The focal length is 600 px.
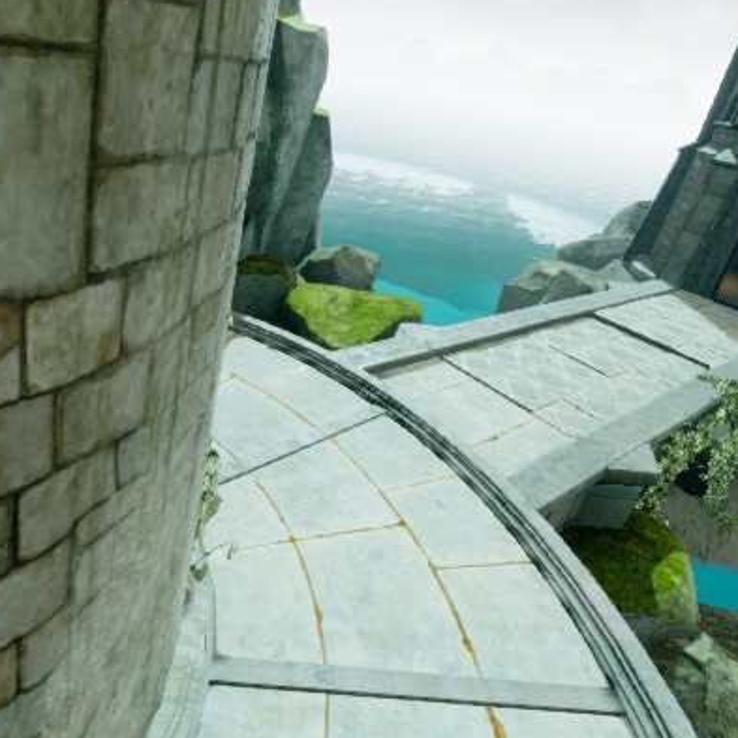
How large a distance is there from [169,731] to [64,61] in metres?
4.71

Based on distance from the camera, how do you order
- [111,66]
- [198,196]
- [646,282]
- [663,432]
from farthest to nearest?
[646,282] → [663,432] → [198,196] → [111,66]

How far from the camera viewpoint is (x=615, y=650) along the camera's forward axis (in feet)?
21.5

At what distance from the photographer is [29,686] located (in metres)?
2.62

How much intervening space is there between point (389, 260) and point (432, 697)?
44.7 meters

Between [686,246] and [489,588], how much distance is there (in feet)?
54.8

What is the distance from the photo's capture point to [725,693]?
30.5ft

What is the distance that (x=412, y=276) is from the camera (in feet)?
153

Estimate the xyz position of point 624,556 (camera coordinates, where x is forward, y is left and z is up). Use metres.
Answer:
(9.83, -3.61, -2.65)

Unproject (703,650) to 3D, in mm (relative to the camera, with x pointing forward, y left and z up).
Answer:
(9750, -4546, -3846)

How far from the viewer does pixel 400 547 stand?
7.11 meters

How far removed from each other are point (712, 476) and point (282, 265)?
11917mm

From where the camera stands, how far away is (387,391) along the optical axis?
31.9 feet

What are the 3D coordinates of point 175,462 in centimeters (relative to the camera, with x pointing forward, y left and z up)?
(321, 106, -50)

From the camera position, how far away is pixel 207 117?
2.25m

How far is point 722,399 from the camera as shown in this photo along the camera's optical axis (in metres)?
13.0

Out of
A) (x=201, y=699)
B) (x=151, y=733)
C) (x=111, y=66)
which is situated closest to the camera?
(x=111, y=66)

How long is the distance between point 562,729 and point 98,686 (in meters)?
4.17

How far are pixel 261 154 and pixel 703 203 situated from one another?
1431cm

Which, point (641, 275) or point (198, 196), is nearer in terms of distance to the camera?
point (198, 196)

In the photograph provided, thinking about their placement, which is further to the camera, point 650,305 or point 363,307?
point 650,305

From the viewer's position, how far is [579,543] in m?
9.76

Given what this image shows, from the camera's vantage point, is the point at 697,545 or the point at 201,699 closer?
the point at 201,699
